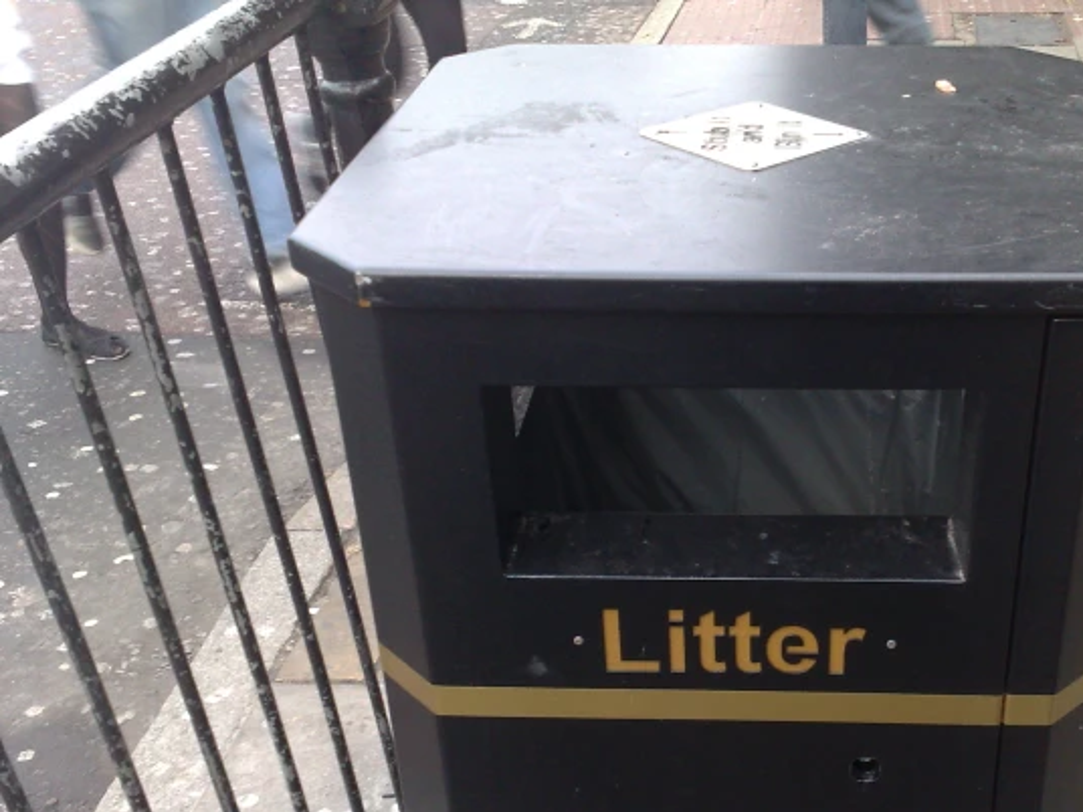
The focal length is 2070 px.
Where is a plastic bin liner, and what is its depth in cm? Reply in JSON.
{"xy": [742, 453], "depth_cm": 162.9}
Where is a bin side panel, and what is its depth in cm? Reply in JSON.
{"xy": [1055, 663], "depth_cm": 146.4}
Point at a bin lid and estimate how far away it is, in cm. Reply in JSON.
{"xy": [768, 233], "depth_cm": 137.4}
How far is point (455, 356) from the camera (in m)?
1.357
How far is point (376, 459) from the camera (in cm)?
141.9
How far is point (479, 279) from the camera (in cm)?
132.2
